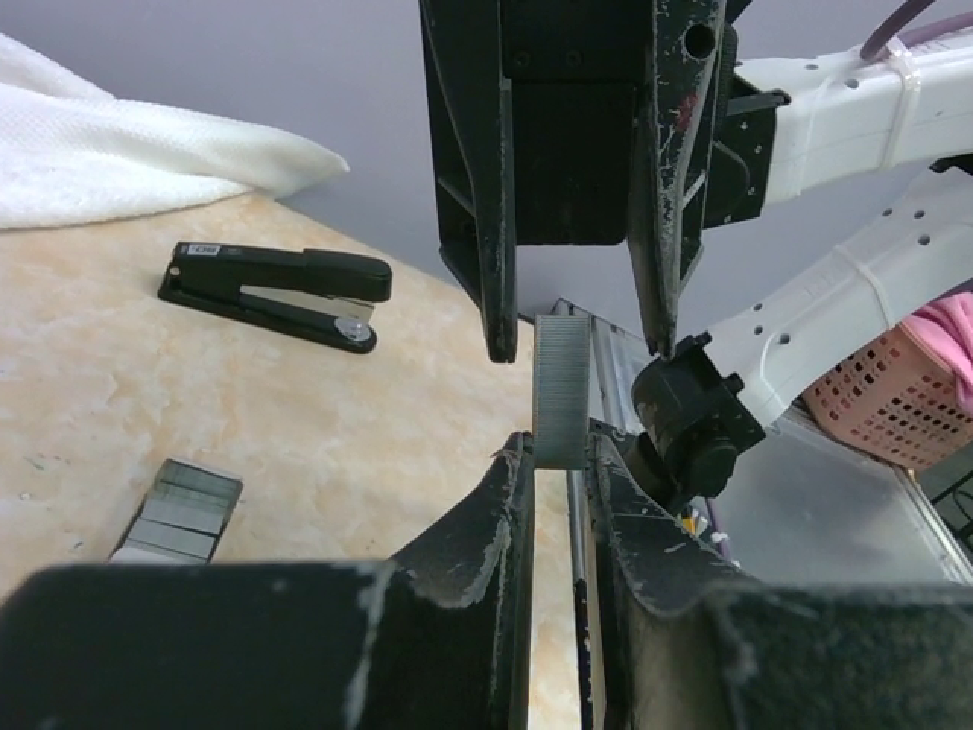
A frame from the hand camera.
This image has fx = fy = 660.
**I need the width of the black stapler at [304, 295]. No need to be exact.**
Something like 6 cm.

